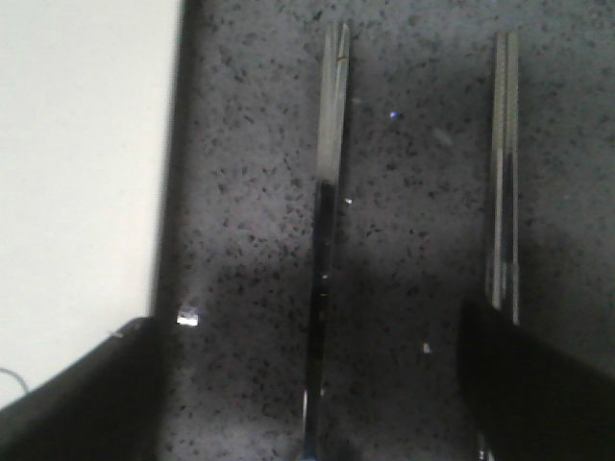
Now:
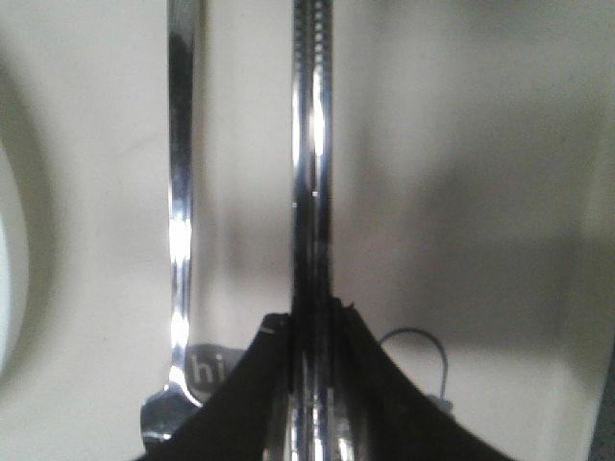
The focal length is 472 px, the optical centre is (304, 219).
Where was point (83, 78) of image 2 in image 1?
out of view
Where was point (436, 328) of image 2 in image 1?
[21, 368]
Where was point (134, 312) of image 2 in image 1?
out of view
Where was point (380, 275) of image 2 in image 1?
out of view
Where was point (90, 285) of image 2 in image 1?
out of view
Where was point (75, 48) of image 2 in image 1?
out of view
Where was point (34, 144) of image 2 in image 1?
out of view
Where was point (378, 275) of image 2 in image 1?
out of view
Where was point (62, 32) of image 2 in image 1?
out of view
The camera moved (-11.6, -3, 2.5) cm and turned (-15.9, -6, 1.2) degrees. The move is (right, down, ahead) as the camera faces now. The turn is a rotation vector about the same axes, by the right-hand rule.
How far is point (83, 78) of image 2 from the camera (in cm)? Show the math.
Match in image 1: out of view, so can't triangulate
Estimated depth ~ 14.3 cm
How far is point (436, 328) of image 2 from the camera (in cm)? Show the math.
Match in image 1: (21, 368)
Lens distortion: small
Corrected for the turn = (21, 368) rotated by (15.9, 6, -1.2) degrees = (97, 233)
Disparity in x = 97 - 436 = -339 px
Pixels from centre = 97 - 304 = -207 px
Depth = (focal length * move right - pixels from centre * move ahead) / disparity = (472 * (-11.6) - (-207) * 2.5) / (-339) = (-5475.2 - (-517.5)) / (-339) = -4957.7 / (-339) = 14.6 cm
